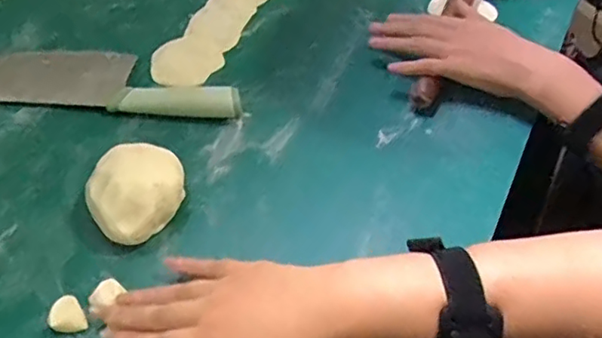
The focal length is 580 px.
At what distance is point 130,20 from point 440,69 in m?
0.342

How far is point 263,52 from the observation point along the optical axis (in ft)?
2.003

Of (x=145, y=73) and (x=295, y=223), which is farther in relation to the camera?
(x=145, y=73)

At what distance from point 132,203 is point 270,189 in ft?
0.380

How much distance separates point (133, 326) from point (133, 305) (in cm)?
1.6

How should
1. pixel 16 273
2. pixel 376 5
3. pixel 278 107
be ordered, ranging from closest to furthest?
pixel 16 273 → pixel 278 107 → pixel 376 5

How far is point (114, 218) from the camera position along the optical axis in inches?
17.25

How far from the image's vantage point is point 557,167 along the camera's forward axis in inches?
24.13

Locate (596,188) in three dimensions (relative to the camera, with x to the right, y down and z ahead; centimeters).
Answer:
(30.2, 2.0, 59.7)

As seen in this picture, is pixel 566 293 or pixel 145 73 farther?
pixel 145 73

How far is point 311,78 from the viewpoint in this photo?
0.580 meters

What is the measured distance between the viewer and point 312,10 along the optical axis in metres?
0.647

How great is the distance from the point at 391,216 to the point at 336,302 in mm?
162

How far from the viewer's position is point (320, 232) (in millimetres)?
480

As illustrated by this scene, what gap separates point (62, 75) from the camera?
581 mm

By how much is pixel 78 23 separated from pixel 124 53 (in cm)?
9.7

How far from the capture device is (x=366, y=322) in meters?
0.335

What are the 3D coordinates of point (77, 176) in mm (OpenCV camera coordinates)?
(-191, 7, 498)

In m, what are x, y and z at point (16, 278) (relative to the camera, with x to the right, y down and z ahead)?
(-0.216, 0.083, 0.443)

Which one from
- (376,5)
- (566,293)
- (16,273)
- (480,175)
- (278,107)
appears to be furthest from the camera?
(376,5)

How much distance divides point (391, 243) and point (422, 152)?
3.75 inches

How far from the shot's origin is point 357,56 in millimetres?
590

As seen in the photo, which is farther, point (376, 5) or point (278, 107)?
point (376, 5)
